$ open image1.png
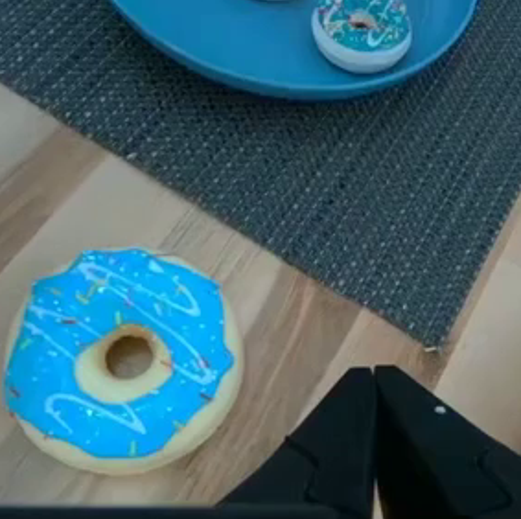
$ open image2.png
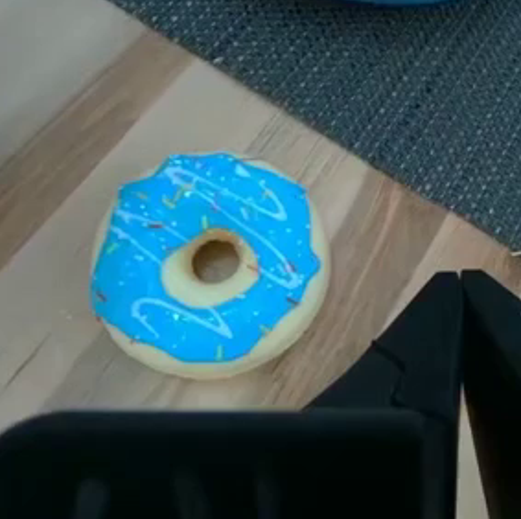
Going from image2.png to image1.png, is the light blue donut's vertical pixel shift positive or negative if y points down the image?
positive
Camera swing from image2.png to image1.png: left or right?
right
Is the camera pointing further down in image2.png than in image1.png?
yes
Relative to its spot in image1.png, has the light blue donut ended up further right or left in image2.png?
right
